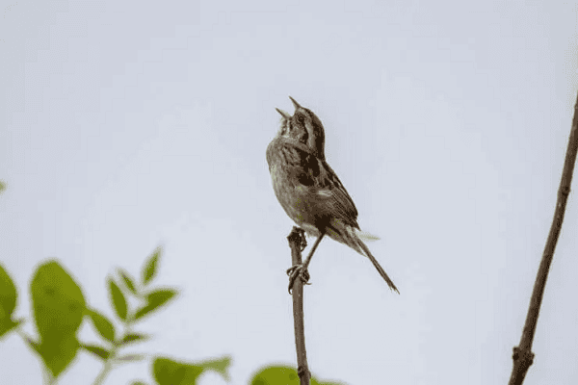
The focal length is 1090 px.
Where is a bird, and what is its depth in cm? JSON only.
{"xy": [312, 189], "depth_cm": 62.3}
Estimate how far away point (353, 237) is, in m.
0.61
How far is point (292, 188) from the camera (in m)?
0.63
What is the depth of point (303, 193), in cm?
62.0
